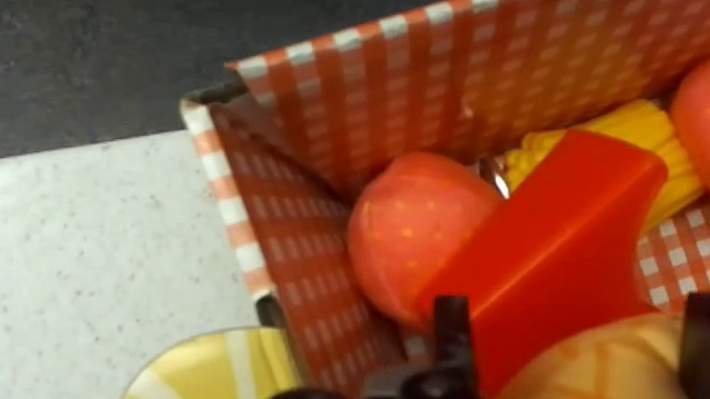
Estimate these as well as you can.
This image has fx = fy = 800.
| farther target (the checked basket seen at <528, 68>, the spot at pixel <56, 294>) | The spot at pixel <56, 294> |
| the checked basket seen at <528, 68> ↔ the spot at pixel <44, 63> distance | 107.2 cm |
| closest to lens, the spot at pixel <158, 43> or the spot at pixel <701, 126> | The spot at pixel <701, 126> |
| depth to the spot at pixel <44, 63> | 116.1 cm |
